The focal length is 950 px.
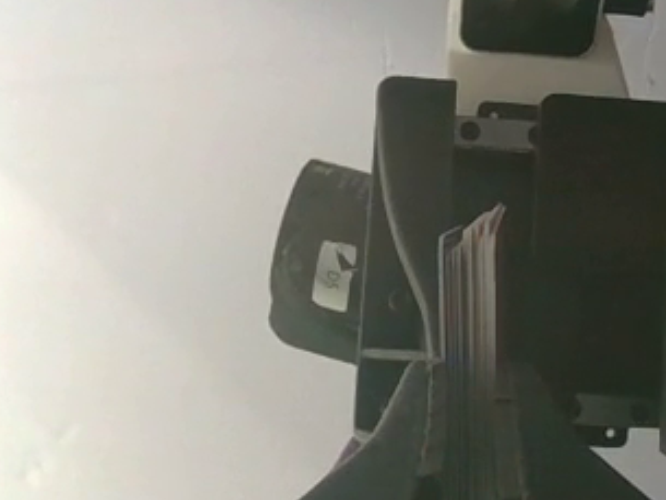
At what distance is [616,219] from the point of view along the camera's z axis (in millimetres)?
255

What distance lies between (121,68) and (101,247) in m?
0.155

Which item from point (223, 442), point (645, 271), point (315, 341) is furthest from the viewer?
point (223, 442)

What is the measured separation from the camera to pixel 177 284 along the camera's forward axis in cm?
82.9

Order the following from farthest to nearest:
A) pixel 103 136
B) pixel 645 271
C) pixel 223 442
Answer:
pixel 223 442, pixel 103 136, pixel 645 271

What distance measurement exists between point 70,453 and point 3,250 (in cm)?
20.0

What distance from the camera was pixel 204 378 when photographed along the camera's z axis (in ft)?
2.801

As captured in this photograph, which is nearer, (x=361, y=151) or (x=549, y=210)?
(x=549, y=210)

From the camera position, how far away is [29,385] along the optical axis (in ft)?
2.976

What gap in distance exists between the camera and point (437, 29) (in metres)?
0.694

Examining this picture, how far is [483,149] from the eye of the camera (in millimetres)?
262

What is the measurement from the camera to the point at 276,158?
76.5cm

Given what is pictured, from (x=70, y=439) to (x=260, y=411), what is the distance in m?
0.191

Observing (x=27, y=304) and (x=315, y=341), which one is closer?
(x=315, y=341)

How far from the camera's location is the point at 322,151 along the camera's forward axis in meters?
0.752

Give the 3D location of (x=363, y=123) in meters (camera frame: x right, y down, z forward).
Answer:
(0.026, -0.097, 0.735)

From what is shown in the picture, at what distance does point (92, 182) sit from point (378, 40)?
27.1 cm

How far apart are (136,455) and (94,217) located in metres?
0.228

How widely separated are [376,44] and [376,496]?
0.639 meters

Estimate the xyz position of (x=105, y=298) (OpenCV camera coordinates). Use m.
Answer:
(-0.190, 0.041, 0.853)

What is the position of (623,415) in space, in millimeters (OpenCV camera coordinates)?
(82, 47, 259)

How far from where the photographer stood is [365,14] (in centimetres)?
70.6

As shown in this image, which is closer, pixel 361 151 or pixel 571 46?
pixel 571 46
